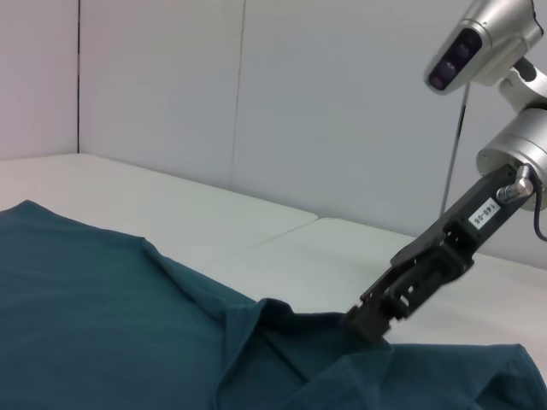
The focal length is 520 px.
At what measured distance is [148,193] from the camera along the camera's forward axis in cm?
87.5

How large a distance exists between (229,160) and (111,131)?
0.945 ft

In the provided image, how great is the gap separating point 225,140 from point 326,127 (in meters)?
0.201

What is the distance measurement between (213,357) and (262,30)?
631 millimetres

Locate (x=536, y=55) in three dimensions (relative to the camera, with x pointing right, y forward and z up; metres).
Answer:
(0.355, 0.695, 0.202)

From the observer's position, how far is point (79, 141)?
1.123 m

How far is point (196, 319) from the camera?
464 mm

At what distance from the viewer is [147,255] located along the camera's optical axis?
588mm

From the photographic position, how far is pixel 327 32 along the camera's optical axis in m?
0.825

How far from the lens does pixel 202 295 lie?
48.8 centimetres

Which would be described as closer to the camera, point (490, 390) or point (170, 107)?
point (490, 390)

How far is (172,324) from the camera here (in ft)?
1.477

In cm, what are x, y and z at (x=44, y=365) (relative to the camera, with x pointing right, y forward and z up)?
(-16.0, 37.6, -11.2)

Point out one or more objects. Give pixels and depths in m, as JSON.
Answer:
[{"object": "small white label", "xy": [485, 211], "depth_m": 0.414}]

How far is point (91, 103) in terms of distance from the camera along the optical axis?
1.088 metres

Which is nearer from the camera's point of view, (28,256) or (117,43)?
(28,256)

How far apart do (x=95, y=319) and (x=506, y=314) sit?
1.358 ft
